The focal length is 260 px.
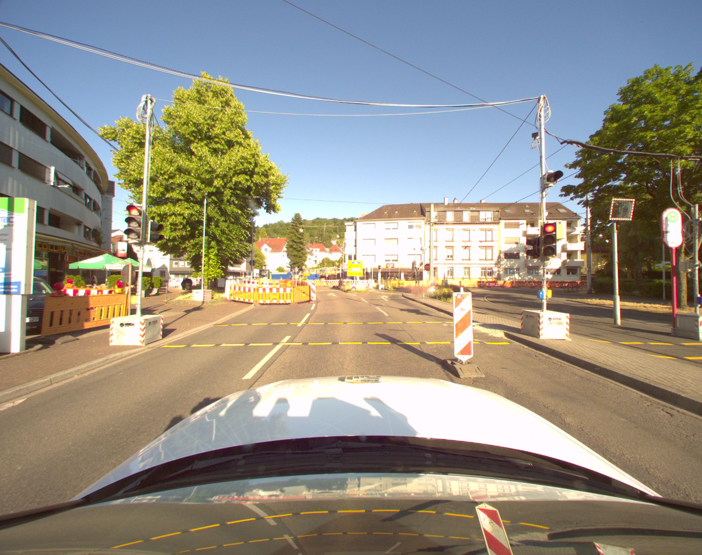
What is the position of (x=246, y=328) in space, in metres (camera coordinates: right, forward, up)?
(-3.40, 8.17, -1.62)

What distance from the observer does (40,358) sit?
16.2 ft

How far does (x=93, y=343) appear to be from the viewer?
20.3 ft

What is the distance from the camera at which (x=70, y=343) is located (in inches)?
243

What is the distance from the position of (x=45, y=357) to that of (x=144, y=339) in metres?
1.52

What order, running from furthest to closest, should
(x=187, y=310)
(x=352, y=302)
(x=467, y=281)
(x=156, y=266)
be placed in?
(x=156, y=266) > (x=467, y=281) > (x=352, y=302) > (x=187, y=310)

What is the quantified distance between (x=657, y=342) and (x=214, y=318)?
13773mm

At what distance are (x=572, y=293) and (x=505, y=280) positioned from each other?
21.1 meters

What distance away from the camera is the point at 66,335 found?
6.42 meters

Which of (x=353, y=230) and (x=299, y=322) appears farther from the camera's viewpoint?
(x=353, y=230)

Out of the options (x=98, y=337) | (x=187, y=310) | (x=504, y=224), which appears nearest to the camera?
(x=98, y=337)

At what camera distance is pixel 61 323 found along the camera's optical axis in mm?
6543

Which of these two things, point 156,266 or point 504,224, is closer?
point 504,224

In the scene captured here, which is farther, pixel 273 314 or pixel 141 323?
pixel 273 314

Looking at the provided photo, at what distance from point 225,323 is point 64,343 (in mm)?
3934

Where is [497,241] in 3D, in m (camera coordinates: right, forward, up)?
(25.35, 46.85, 6.05)

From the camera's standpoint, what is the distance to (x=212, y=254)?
1670 cm

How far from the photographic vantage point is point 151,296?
19260 millimetres

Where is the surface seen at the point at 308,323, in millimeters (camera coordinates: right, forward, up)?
(-1609, 8909, -1576)

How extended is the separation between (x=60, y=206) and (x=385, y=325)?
2406 centimetres

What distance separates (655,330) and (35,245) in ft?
53.5

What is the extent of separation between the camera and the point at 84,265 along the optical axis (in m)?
15.7

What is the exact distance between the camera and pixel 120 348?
5844 millimetres
